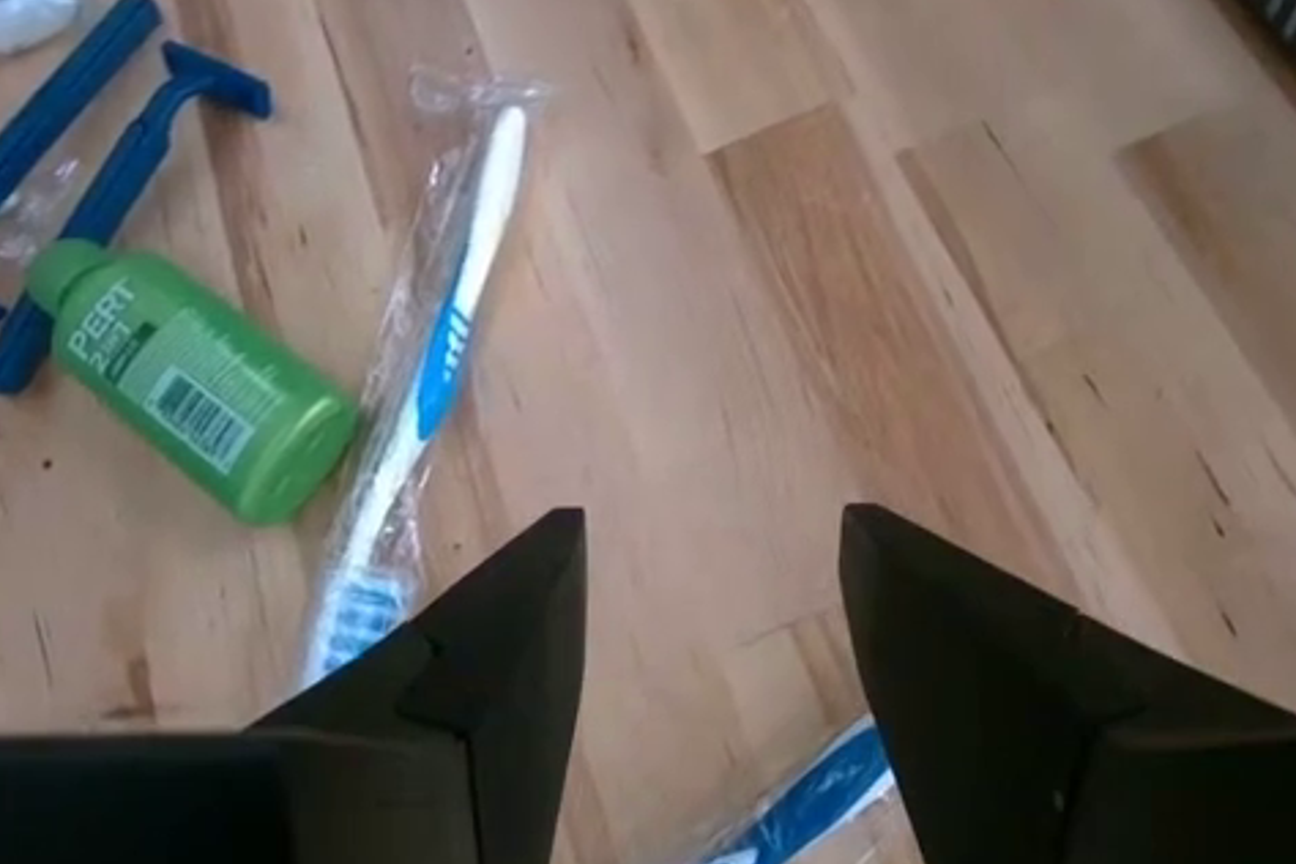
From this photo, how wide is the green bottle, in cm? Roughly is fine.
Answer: 4
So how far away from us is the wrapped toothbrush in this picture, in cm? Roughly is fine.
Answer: 22
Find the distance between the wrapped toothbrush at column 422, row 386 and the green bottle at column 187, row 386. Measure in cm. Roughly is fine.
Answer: 6
